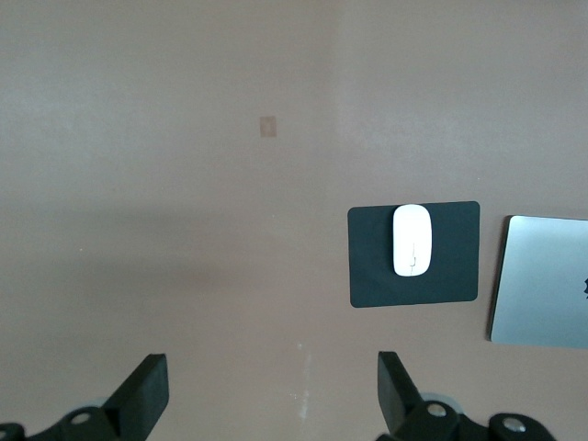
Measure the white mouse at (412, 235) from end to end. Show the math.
Physical span: about 11.2 cm
Edges: (412, 204), (412, 276)
Span in pixels = 276 - 204 = 72 px
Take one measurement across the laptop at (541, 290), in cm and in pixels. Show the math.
Physical span: about 21.3 cm
Edges: (539, 344), (546, 218)
Span in pixels = sqrt((546 - 539)^2 + (344 - 218)^2) = 126 px
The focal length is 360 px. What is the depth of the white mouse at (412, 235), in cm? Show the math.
Distance from the camera = focal length * physical span / span in pixels = 360 * 11.2 / 72 = 56.0 cm
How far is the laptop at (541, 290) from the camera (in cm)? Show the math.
Distance from the camera = focal length * physical span / span in pixels = 360 * 21.3 / 126 = 60.9 cm
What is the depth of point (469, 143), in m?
0.540
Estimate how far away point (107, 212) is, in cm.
54.4
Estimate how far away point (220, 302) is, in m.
0.570
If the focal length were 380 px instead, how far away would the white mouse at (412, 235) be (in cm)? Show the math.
Distance from the camera = focal length * physical span / span in pixels = 380 * 11.2 / 72 = 59.1 cm
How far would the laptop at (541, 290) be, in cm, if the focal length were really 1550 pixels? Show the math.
Distance from the camera = focal length * physical span / span in pixels = 1550 * 21.3 / 126 = 262.0 cm
